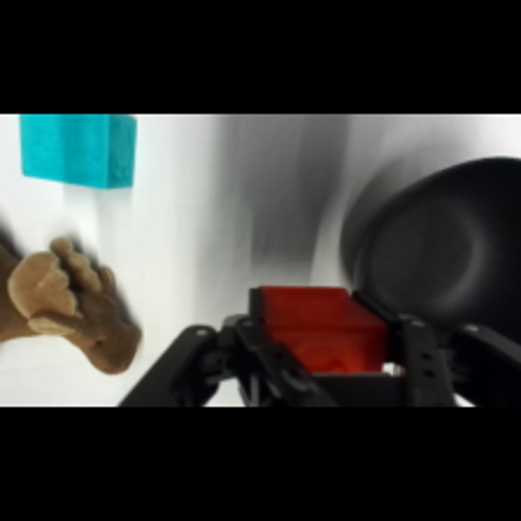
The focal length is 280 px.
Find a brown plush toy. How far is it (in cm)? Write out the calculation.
Pixel: (59, 291)
Endpoints: (58, 336), (103, 269)
Apparent size = √((103 − 58)² + (336 − 269)²) = 81 px
True size ≈ 6.9 cm
Distance from the camera = focal length × true size / apparent size = 280 × 6.9 / 81 = 23.9 cm
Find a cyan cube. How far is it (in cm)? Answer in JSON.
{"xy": [94, 150], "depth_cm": 19.8}
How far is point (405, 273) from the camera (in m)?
0.28
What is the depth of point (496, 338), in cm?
10.6
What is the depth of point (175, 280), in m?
0.27
